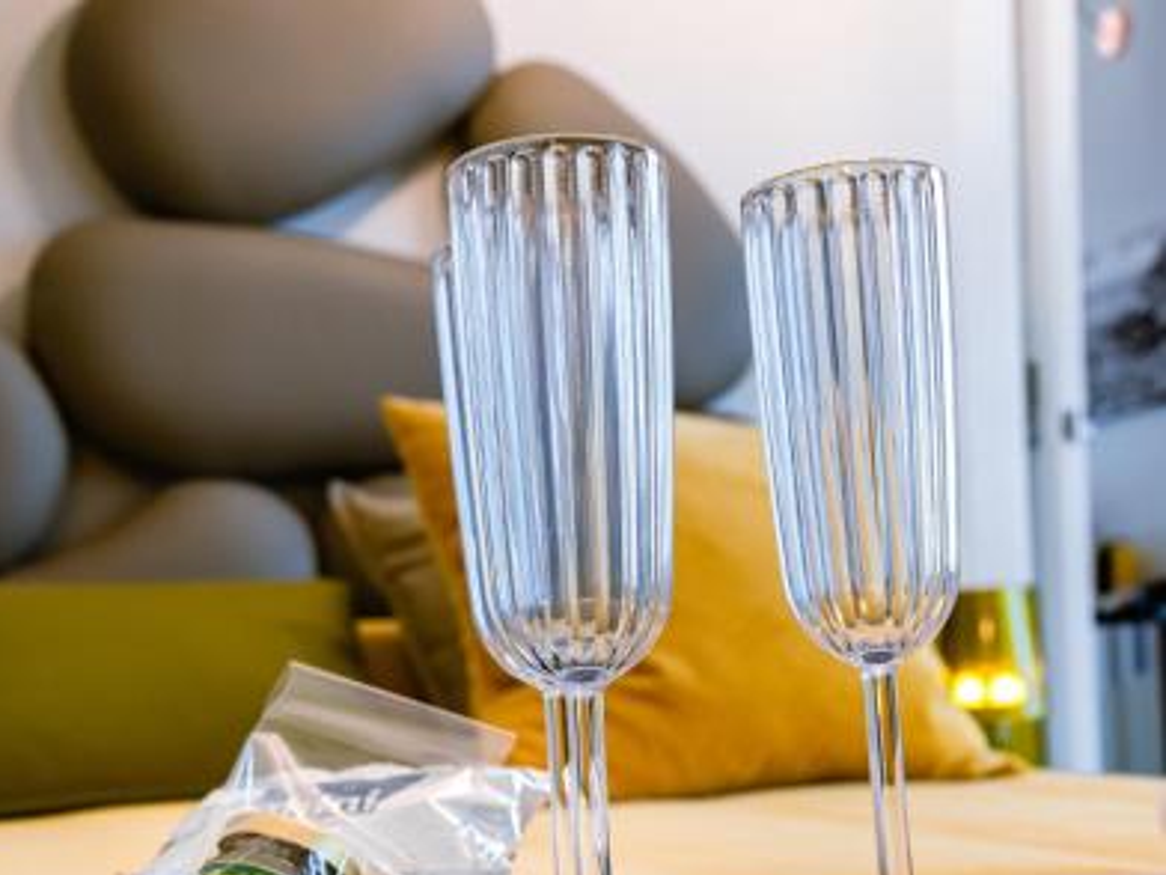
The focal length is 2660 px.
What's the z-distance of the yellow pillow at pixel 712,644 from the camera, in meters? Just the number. 1.30
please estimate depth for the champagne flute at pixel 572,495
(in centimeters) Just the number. 62
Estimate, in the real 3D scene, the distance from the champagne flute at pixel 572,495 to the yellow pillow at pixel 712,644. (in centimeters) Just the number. 69
